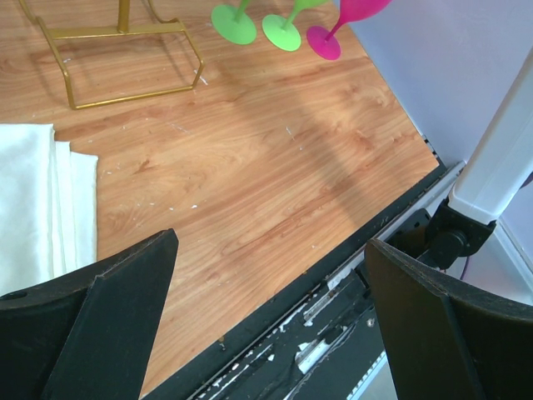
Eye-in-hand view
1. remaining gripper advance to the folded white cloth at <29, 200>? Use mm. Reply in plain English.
Along the tool axis, the folded white cloth at <29, 200> sits beyond the tool tip by 96 millimetres.
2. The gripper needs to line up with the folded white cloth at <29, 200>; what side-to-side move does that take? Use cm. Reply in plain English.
Taken left-right from the claw, the folded white cloth at <29, 200> is located 21.4 centimetres left.
